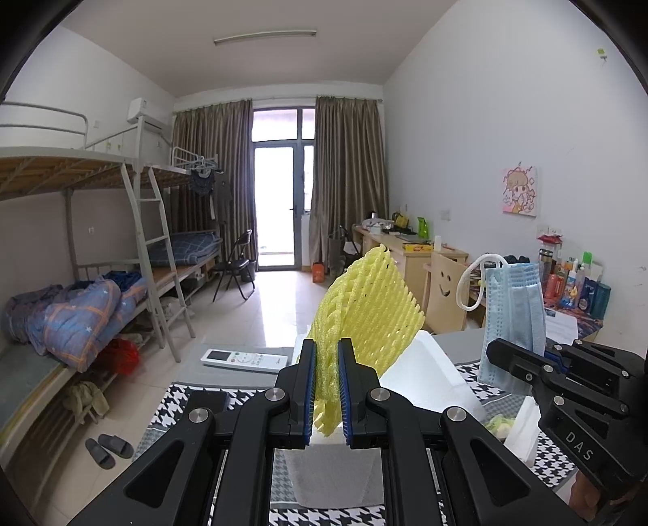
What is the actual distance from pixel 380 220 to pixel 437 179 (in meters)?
1.02

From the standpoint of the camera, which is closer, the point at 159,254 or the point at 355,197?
the point at 159,254

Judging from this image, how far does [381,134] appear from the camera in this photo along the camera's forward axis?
330.3cm

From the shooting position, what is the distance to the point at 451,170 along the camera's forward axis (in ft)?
5.98

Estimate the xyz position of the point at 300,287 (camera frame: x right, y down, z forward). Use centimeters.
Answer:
(-32.7, 7.1, 315.7)

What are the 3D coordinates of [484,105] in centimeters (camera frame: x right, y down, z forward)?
(114.2, -127.1, 118.1)

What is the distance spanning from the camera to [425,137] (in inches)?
85.82

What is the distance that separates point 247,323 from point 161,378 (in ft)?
3.28

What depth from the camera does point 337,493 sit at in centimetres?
18.5

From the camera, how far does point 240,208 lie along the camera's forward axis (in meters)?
3.41

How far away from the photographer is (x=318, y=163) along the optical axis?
3.33 m

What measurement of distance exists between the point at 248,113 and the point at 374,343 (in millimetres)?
4042

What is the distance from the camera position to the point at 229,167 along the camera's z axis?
3189 mm

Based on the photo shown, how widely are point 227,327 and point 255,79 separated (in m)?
3.55

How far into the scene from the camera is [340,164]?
11.010 ft

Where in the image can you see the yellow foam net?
(365, 308)

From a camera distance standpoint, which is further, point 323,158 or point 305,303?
point 323,158

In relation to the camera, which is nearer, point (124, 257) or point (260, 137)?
point (124, 257)
